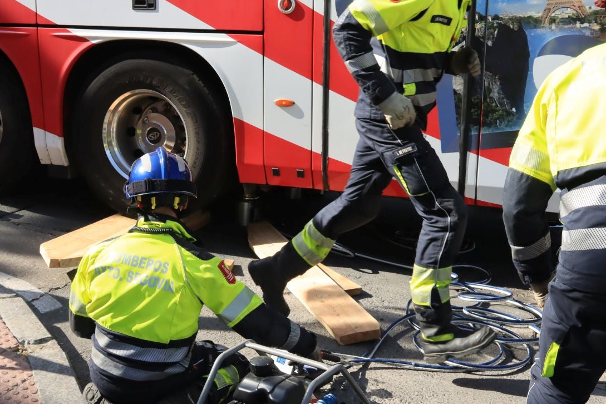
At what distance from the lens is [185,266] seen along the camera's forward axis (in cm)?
320

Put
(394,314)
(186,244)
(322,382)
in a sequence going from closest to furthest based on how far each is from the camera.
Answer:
(322,382)
(186,244)
(394,314)

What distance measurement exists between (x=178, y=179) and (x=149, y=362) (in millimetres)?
762

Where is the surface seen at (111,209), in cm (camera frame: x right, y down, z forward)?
(-152, 6, 649)

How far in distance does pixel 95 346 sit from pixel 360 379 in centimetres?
134

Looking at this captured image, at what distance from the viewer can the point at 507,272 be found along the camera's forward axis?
5541 mm

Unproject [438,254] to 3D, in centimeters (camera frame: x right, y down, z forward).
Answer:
(70, 27, 411)

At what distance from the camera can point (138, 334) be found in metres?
3.17

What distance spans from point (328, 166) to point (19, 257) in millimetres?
2202

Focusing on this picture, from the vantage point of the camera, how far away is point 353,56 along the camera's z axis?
404 cm

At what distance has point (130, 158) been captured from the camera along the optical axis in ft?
20.2

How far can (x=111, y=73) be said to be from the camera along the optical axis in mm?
5874

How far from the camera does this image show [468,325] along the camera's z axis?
4.54 meters

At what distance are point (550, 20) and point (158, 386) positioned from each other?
322 cm

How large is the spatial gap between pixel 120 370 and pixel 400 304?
2.22 m

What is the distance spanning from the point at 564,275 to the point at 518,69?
2831 millimetres

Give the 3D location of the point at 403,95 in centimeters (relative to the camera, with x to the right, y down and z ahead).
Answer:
(52, -55, 410)

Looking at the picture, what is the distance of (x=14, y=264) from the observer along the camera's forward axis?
18.0 ft

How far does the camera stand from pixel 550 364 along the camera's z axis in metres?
2.43

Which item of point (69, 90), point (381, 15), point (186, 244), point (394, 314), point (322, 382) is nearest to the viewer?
point (322, 382)

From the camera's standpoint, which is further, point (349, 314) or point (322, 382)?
point (349, 314)

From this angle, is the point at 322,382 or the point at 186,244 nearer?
the point at 322,382

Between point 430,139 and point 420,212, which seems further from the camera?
point 430,139
